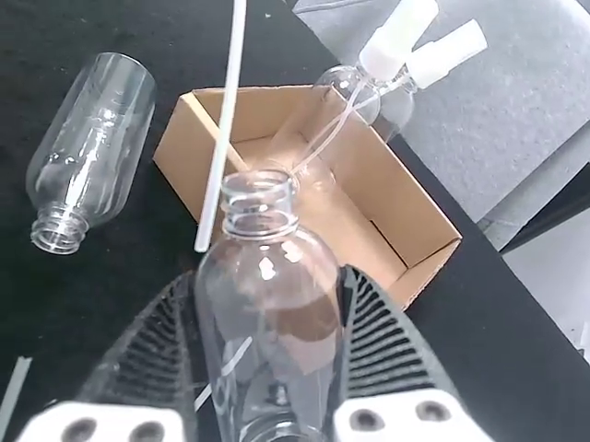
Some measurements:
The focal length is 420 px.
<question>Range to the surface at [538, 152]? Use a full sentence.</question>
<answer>From where the picture was taken, the surface at [538, 152] is about 434 mm away.</answer>
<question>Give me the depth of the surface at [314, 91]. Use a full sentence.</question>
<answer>The distance from the camera to the surface at [314, 91] is 254 mm.</answer>
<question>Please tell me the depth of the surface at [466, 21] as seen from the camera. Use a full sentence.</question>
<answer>In camera coordinates, the surface at [466, 21] has a depth of 465 mm.</answer>
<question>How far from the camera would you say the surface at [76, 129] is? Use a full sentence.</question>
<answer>In this image, the depth of the surface at [76, 129] is roughly 188 mm.</answer>
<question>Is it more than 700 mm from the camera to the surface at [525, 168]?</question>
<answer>no</answer>
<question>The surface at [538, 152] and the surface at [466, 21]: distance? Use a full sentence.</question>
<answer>The surface at [538, 152] and the surface at [466, 21] sit about 165 mm from each other.</answer>
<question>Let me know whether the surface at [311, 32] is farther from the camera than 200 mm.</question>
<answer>yes</answer>
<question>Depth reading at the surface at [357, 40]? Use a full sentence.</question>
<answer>The range from the camera to the surface at [357, 40] is 528 mm.</answer>
